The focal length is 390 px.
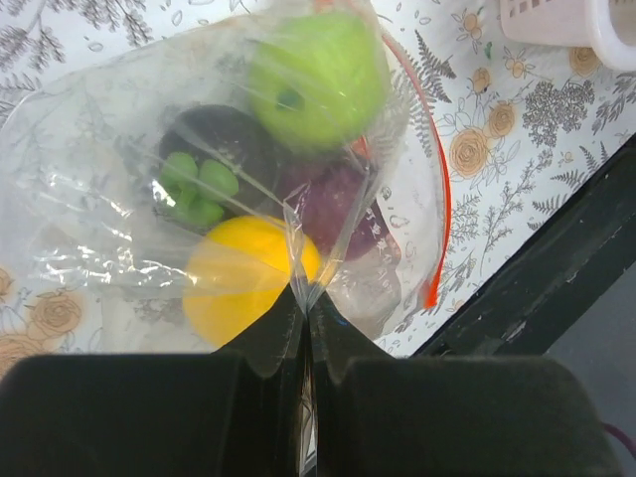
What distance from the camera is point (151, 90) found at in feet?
0.772

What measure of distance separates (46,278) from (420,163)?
0.276 meters

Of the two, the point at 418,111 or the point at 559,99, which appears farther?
the point at 559,99

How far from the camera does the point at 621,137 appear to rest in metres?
0.380

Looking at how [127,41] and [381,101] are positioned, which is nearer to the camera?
[127,41]

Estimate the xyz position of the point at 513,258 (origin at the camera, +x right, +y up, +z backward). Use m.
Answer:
(0.196, -0.016, -0.373)

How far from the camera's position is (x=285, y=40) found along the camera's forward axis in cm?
24.1

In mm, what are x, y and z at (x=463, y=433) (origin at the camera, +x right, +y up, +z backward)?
(12, -15, -30)

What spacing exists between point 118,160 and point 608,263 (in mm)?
483

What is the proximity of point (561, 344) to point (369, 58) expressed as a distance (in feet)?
1.235

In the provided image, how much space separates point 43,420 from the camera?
0.099ft

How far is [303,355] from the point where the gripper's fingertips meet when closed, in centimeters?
5.6

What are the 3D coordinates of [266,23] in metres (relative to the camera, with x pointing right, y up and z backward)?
(-0.028, 0.139, -0.246)

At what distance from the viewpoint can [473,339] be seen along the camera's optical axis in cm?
38.0

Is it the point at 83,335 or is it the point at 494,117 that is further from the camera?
the point at 494,117

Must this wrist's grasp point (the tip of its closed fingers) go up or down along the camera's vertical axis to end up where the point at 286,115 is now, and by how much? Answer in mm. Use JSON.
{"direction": "up", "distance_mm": 98}

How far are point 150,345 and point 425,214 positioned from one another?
0.762 ft

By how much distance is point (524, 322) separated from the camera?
39.6 cm

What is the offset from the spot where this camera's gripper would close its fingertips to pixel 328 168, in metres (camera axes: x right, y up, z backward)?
(0.014, 0.069, -0.120)

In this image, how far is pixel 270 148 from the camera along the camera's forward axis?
256mm

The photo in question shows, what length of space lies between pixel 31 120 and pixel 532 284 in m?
0.432

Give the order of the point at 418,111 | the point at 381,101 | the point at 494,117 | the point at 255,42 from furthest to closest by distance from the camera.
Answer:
the point at 494,117
the point at 418,111
the point at 381,101
the point at 255,42

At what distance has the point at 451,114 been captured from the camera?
0.311m

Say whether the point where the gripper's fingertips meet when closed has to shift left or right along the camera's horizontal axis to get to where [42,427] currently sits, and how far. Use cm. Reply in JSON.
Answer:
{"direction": "left", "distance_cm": 1.9}

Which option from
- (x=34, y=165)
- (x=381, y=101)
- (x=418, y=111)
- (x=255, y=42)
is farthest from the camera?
(x=418, y=111)

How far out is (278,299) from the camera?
0.392ft

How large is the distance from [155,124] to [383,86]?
15.2 centimetres
